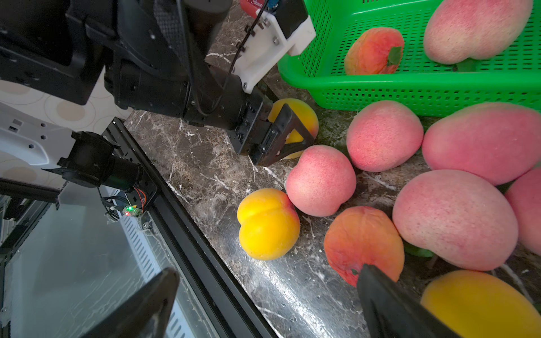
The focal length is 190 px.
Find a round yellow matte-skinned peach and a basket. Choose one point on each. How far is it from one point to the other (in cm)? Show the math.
Round yellow matte-skinned peach: at (267, 216), depth ≈ 21.5 cm
Basket: at (348, 94), depth ≈ 24.6 cm
Gap across the image ≈ 17.5 cm
Depth gap = 24.6 − 21.5 = 3.1 cm
Distance = √(gap across the image² + depth gap²) = √(17.5² + 3.1²) = 17.8 cm
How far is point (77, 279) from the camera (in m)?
0.421
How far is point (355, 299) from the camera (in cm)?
21.6
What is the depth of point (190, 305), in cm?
29.3
